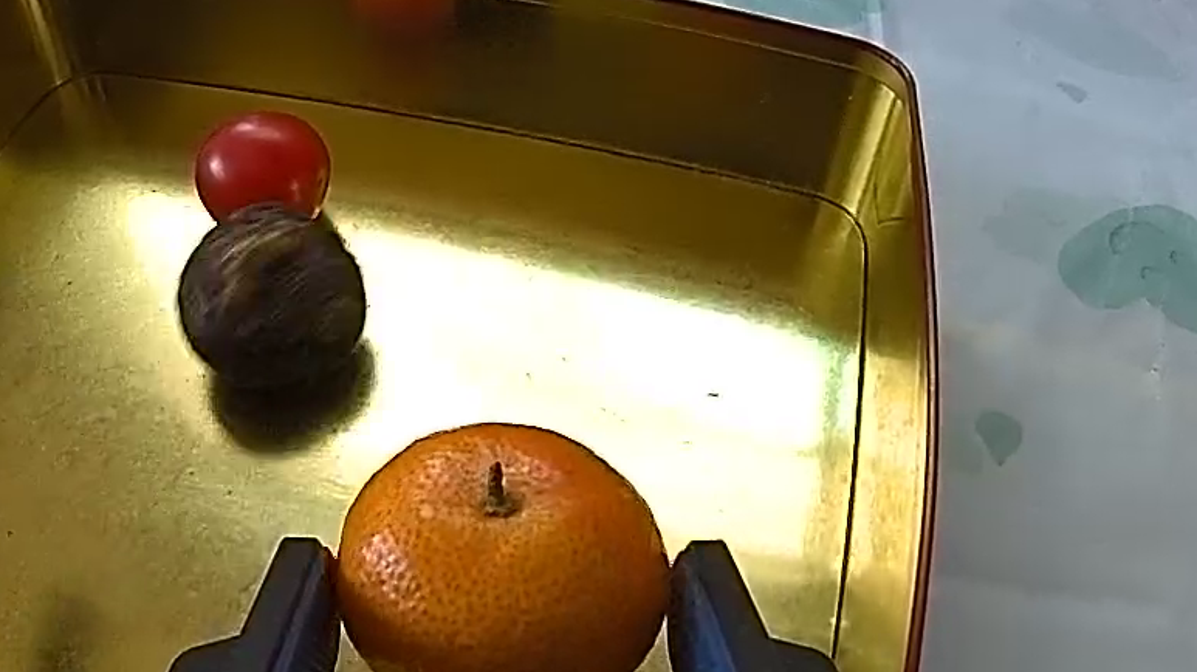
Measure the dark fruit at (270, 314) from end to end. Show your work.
Real span ≈ 3.8 cm
Opposite edges: (270, 203), (270, 389)
Span in pixels = 389 - 203 = 186 px
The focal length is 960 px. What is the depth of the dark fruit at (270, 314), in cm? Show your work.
Distance = focal length · real span / span in pixels = 960 · 3.8 / 186 = 19.6 cm
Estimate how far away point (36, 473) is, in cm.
18.1
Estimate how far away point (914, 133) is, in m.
0.174
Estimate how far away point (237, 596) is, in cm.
16.6
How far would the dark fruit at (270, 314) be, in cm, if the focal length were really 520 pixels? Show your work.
Distance = focal length · real span / span in pixels = 520 · 3.8 / 186 = 10.6 cm
